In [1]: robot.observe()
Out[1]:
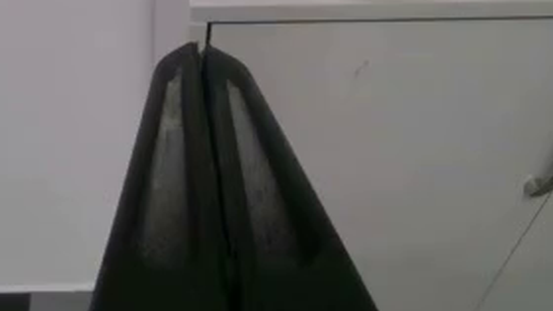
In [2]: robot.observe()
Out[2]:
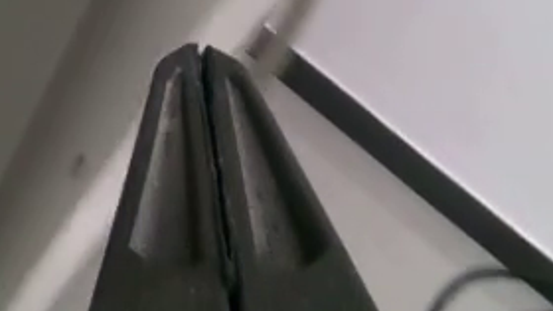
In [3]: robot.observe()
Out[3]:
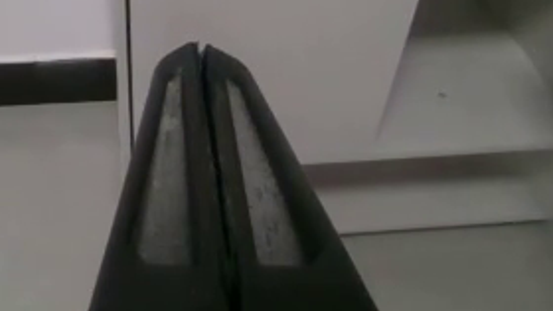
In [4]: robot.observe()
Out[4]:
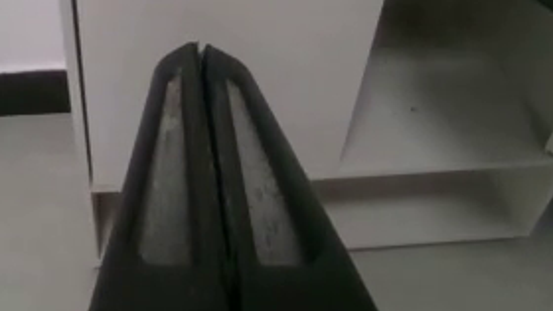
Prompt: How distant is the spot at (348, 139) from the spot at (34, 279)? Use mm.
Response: 323

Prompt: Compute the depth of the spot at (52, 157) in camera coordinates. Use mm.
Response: 681

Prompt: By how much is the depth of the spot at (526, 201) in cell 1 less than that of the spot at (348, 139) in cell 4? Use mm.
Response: 169

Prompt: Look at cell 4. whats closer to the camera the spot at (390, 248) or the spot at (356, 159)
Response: spot at (356, 159)

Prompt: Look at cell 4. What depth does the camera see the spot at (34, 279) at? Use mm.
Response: 595

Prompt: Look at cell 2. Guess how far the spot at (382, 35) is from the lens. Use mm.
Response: 1206

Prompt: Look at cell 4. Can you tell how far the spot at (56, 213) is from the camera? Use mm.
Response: 644

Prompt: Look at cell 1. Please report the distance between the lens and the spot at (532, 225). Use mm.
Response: 453

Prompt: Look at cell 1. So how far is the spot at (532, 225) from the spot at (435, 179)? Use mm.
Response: 95

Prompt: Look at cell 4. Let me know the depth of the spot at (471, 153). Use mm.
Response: 620

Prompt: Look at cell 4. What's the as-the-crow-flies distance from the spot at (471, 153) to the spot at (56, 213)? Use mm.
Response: 403

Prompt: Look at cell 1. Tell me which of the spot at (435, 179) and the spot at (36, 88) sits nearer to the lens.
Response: spot at (435, 179)

